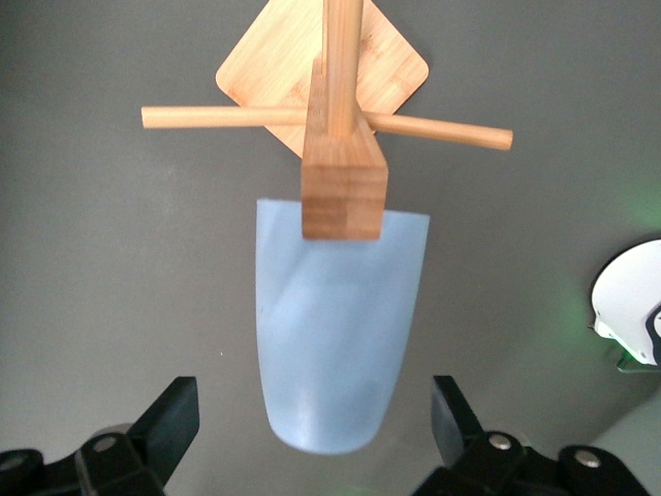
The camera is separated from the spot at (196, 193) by 0.48 meters.
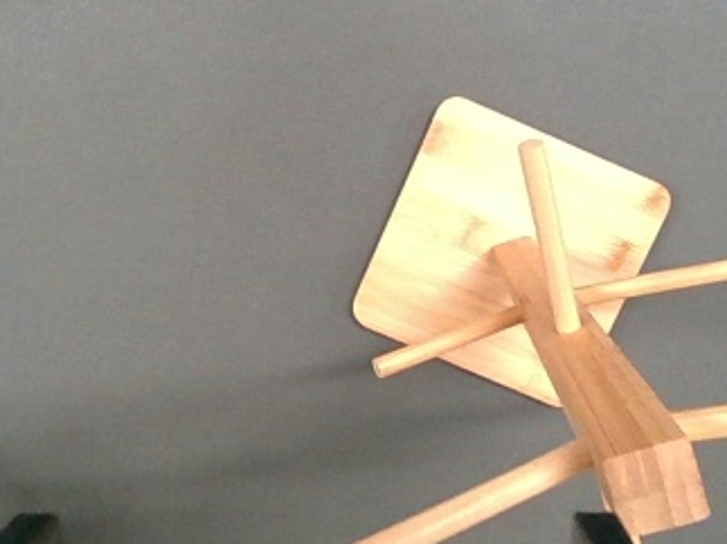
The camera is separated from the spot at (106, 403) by 0.61 meters.
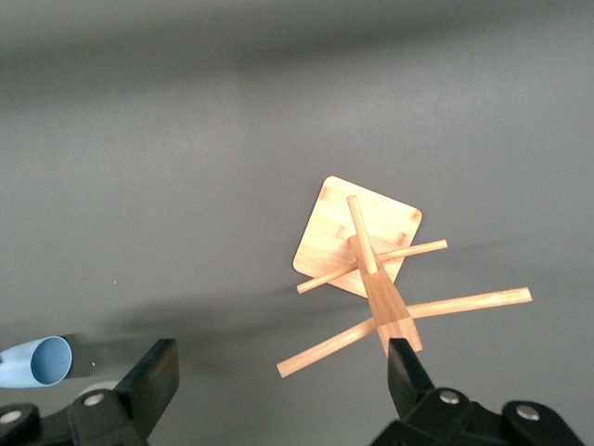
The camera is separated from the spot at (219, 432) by 0.64 meters.
